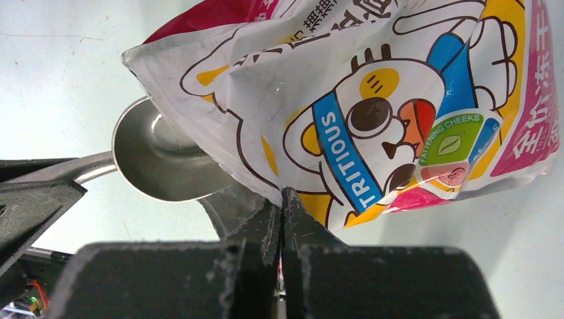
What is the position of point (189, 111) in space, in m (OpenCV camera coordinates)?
(-0.049, -0.026, 0.147)

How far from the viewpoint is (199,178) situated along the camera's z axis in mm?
205

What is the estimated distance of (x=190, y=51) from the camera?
170 mm

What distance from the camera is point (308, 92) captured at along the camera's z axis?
16.2 centimetres

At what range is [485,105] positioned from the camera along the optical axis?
0.613 ft

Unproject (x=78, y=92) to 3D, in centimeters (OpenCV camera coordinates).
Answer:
(-26.0, -8.6, 35.8)

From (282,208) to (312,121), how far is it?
66mm

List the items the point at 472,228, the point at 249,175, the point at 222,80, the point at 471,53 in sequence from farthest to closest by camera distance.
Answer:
the point at 472,228 → the point at 471,53 → the point at 222,80 → the point at 249,175

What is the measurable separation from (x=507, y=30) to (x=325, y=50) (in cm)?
12.4

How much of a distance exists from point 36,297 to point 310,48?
562mm

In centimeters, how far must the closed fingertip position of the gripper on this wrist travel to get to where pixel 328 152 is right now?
3.7

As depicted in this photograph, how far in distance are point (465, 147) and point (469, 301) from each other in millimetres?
192

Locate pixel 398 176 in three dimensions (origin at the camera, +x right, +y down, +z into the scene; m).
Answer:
(0.070, 0.010, 0.176)

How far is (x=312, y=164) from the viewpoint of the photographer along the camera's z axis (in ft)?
0.53

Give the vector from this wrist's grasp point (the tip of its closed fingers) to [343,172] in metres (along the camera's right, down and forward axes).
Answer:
(0.035, -0.010, 0.016)

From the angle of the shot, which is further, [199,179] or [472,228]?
[472,228]

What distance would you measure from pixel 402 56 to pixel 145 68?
0.15 m

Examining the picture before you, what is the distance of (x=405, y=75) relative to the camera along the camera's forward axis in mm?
174

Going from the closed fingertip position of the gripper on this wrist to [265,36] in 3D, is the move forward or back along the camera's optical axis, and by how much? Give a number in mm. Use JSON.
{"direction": "forward", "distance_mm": 26}

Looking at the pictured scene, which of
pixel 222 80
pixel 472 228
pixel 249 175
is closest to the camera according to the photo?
pixel 249 175

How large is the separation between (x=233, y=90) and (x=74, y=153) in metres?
0.35

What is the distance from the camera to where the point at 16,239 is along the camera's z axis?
163 mm

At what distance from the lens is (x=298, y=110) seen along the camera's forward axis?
160 mm

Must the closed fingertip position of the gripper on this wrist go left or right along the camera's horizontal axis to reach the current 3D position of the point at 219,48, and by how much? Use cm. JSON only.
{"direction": "left", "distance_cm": 3.9}

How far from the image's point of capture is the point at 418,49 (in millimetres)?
175

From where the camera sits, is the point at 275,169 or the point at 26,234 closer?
the point at 275,169

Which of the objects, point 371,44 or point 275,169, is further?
point 371,44
